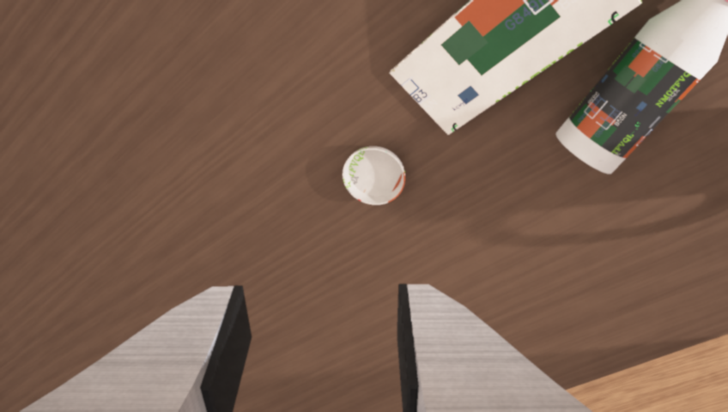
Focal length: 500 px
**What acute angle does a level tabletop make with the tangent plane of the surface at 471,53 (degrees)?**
15°

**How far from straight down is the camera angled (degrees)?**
32°

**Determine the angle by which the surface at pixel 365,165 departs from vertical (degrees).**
90°

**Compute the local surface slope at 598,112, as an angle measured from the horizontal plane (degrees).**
49°

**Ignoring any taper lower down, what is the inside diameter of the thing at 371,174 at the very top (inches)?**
2 inches

